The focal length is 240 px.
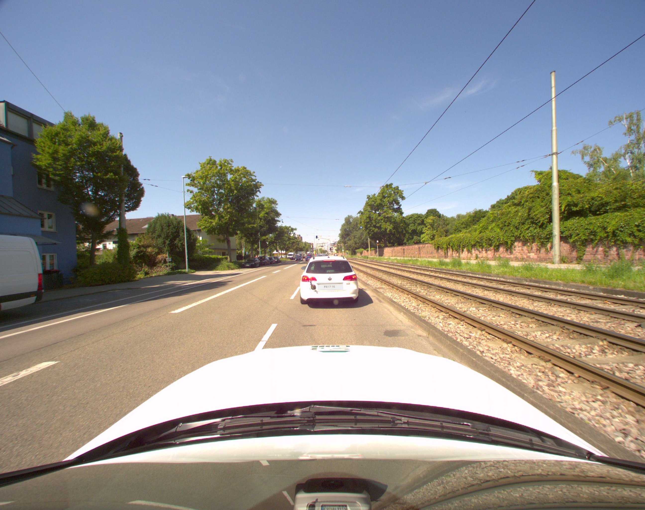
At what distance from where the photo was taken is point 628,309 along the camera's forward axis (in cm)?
558

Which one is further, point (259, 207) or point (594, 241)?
point (259, 207)

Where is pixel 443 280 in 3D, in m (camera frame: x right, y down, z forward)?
(5.63, 1.29, 11.69)

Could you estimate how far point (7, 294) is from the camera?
736cm

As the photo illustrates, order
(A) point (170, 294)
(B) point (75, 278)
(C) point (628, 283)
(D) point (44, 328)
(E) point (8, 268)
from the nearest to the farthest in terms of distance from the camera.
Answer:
(D) point (44, 328) < (C) point (628, 283) < (E) point (8, 268) < (A) point (170, 294) < (B) point (75, 278)

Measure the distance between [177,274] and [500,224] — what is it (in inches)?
1191

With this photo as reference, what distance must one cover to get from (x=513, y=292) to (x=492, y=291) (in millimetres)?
601

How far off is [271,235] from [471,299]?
4842cm

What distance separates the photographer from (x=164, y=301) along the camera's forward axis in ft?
28.9

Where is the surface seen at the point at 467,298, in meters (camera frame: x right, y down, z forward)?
(4.21, 1.34, 7.24)

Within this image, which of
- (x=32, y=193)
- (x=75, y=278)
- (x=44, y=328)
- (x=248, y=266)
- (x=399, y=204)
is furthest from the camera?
(x=399, y=204)

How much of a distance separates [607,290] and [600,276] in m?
1.58

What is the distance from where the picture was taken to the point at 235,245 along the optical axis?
2123 inches

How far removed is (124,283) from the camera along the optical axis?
1664 centimetres

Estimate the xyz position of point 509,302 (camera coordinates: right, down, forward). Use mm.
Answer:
(5003, 1312, 6603)

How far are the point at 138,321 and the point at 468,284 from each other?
11.2m

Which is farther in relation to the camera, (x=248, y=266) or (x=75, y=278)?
(x=248, y=266)

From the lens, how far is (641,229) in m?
11.3

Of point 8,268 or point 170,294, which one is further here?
point 170,294

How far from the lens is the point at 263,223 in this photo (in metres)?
44.8

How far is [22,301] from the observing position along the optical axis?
7.77 metres

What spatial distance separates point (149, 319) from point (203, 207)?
94.4ft

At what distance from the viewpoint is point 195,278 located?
20.7 m
